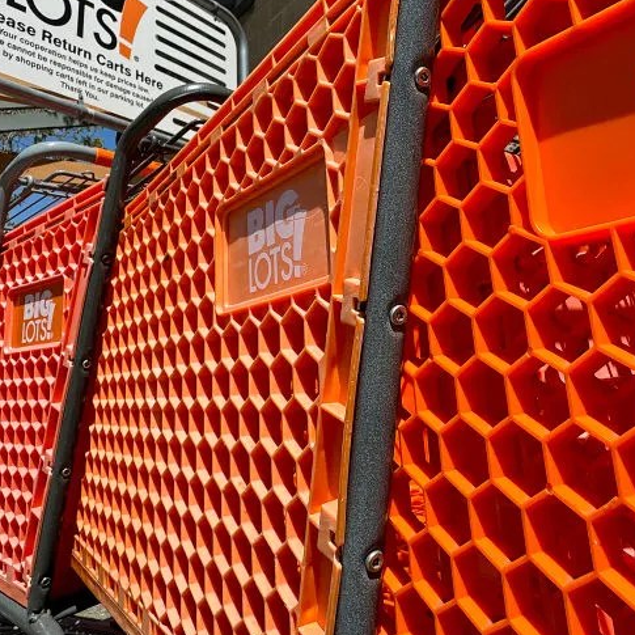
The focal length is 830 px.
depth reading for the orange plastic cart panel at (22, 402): 1126 millimetres
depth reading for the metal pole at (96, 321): 1012 millimetres
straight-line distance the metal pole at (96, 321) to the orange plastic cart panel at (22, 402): 216 millimetres
